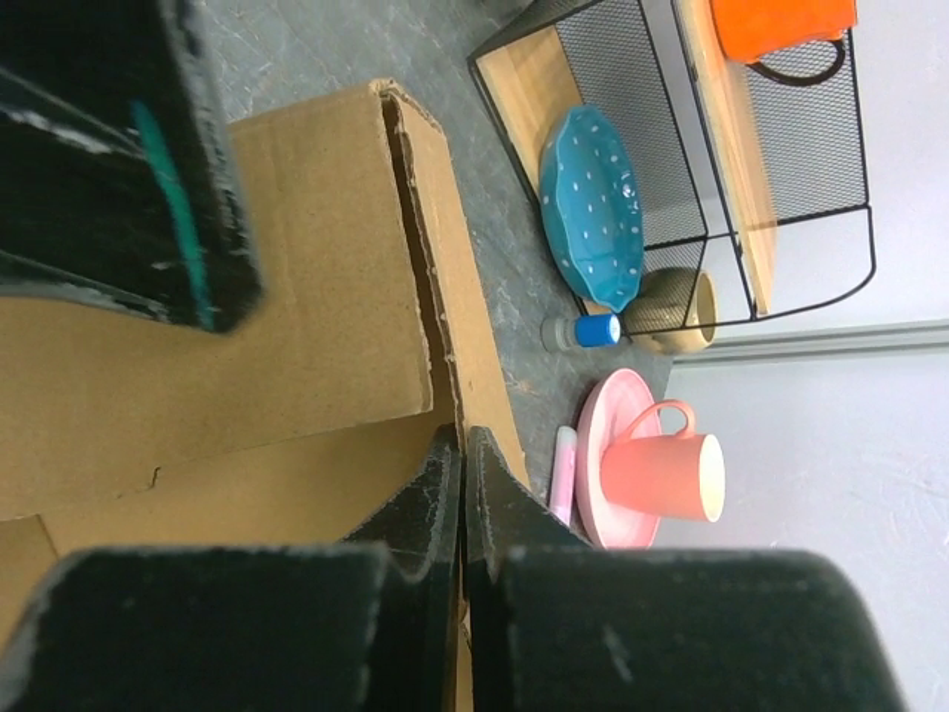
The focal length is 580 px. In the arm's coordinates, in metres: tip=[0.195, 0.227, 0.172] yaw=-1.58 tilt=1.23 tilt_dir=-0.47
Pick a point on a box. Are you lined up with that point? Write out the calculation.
Box: at (153, 433)
Spot straight below the gripper: (387, 439)
Offset right in the picture ≈ -0.065 m
Offset up in the picture ≈ 0.000 m
Picture right, in the arm's axes = (cos(yaw), sin(yaw)) = (cos(-1.58), sin(-1.58)) = (-0.009, -1.000)
Picture up, in the arm's axes = (-sin(yaw), cos(yaw)) = (1.000, -0.009)
Move = offset right × picture right + offset up × picture up = -0.065 × (-0.009, -1.000) + 0.000 × (1.000, -0.009) = (0.001, 0.065) m
New position = tip + move = (0.195, 0.227) + (0.001, 0.065) = (0.196, 0.292) m
Length of the move = √(0.001² + 0.065²) = 0.065 m
Lined up (within 0.02 m)? 0.065 ≥ 0.02, so no
